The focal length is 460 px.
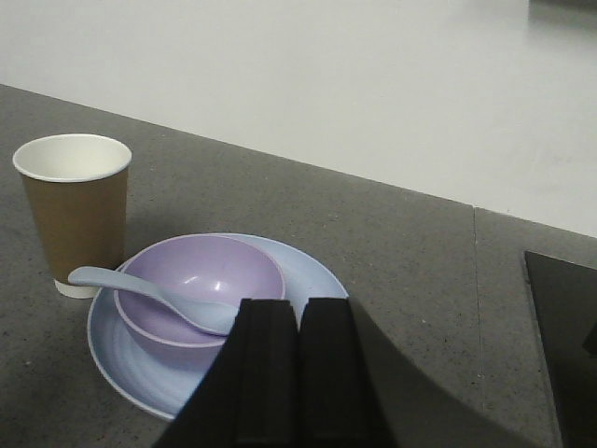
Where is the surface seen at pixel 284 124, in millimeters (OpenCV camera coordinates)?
(-21, -134, 737)

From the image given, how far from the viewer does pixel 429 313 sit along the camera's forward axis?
47.1cm

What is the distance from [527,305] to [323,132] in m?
0.377

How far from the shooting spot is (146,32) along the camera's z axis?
0.743 meters

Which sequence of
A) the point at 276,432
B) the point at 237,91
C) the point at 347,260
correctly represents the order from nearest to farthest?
the point at 276,432 < the point at 347,260 < the point at 237,91

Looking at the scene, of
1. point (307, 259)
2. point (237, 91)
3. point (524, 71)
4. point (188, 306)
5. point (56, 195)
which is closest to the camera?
point (56, 195)

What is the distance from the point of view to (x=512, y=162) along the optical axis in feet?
2.156

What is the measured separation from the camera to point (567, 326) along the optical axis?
0.475 meters

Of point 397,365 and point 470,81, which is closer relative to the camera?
point 397,365

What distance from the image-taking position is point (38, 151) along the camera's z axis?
0.401 meters

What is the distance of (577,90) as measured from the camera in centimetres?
59.6

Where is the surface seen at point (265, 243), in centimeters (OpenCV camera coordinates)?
(-3.5, 3.7, 49.0)

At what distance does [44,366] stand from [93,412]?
2.40 inches

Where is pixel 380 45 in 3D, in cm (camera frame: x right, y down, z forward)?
(11.3, -22.6, 64.2)

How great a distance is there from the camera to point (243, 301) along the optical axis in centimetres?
11.1

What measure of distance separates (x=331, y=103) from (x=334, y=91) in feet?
0.061

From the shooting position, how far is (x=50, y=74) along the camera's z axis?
32.81 inches

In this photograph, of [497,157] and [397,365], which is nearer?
[397,365]

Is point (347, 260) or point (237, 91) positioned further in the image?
point (237, 91)

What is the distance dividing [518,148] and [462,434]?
65.8cm

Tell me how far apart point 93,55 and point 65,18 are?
7.1cm

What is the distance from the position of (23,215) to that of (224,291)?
26.7 cm

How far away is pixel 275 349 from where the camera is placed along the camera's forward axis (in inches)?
3.58
